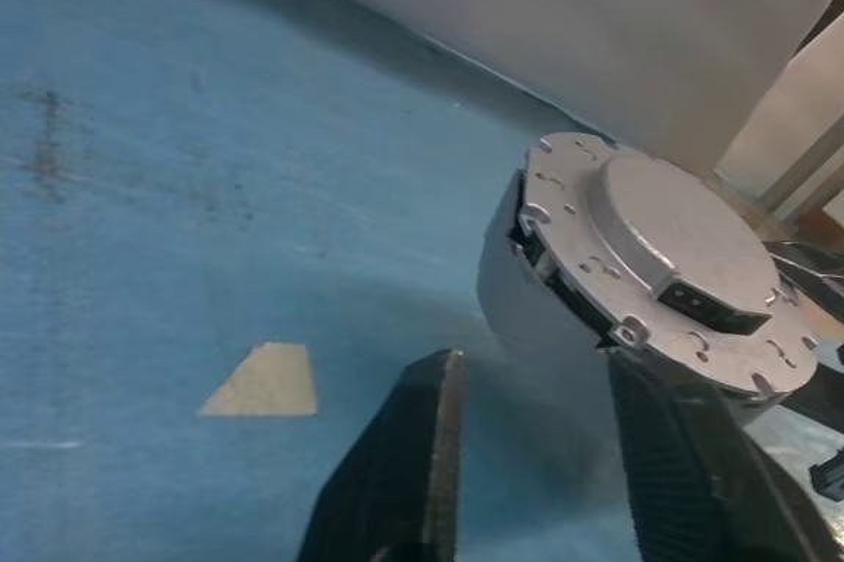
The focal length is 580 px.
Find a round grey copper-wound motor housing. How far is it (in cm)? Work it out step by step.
Pixel: (611, 250)
Opposite edges: (488, 232), (814, 359)
Apparent span = √((814 − 488)² + (359 − 232)²) = 350 px
Physical span ≈ 9.8 cm
Distance from the camera = focal length × physical span / apparent span = 580 × 9.8 / 350 = 16.2 cm
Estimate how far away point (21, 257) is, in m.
0.135
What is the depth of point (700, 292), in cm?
14.1
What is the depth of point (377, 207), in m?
0.253
